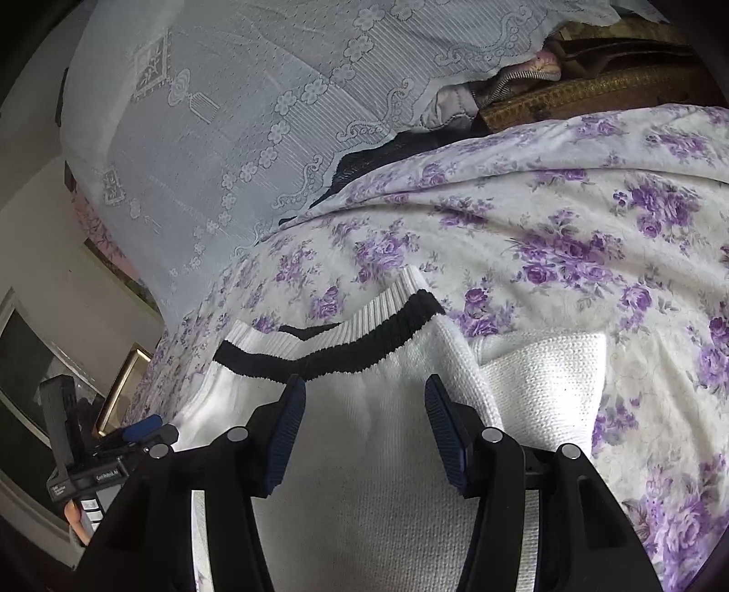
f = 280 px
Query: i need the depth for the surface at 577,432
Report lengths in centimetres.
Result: 7.4 cm.
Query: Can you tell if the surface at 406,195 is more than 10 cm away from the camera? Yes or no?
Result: Yes.
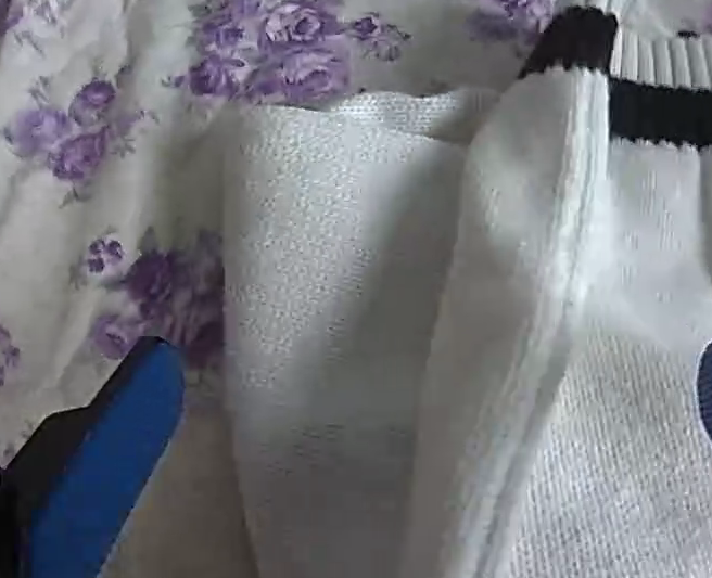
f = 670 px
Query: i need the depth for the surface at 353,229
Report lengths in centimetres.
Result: 15.9 cm.
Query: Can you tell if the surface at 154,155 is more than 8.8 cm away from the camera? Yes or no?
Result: Yes.
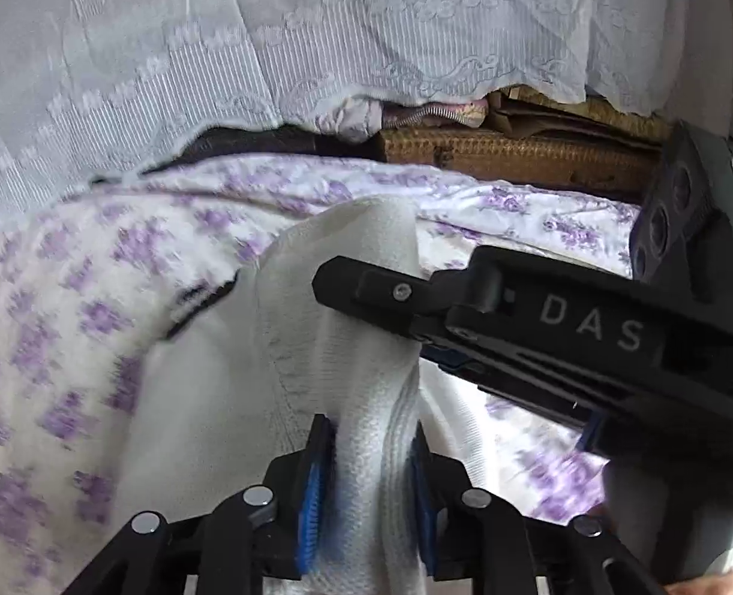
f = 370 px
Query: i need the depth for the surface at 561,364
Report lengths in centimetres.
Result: 6.0 cm.
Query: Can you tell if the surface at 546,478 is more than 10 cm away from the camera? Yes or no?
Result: Yes.
